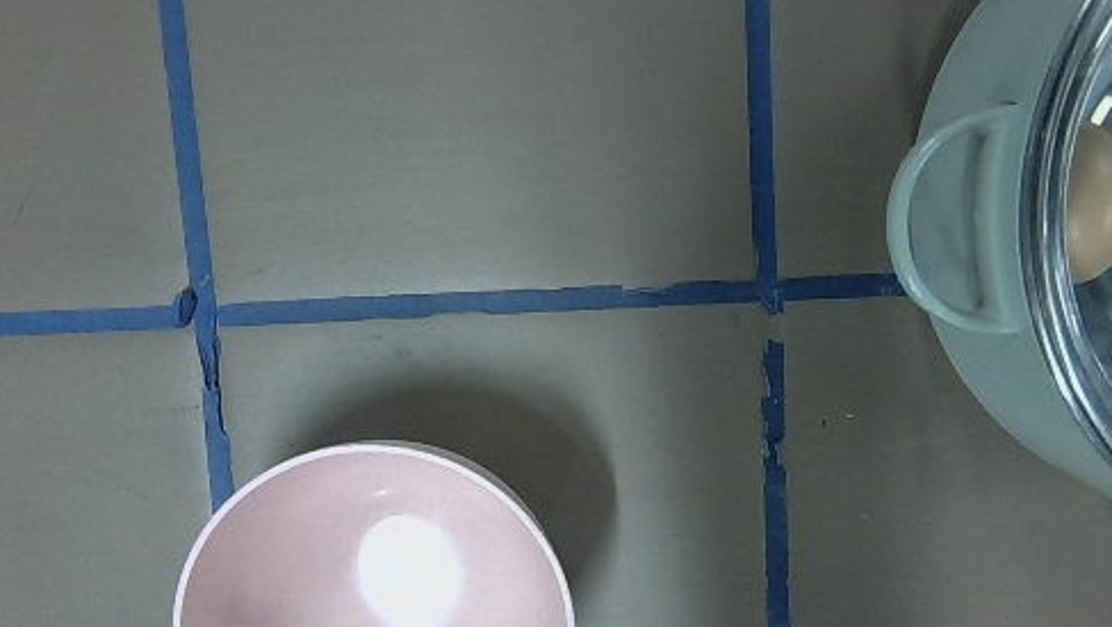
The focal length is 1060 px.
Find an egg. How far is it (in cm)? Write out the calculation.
Position in the image: (1104, 178)
Endpoints: (1101, 126), (1101, 272)
Apparent span = 272 - 126 = 146 px
Actual span ≈ 5.3 cm
Distance from the camera = focal length × actual span / apparent span = 1060 × 5.3 / 146 = 38.5 cm
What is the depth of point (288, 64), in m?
0.434
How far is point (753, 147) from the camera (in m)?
0.445
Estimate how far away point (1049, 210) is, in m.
0.323
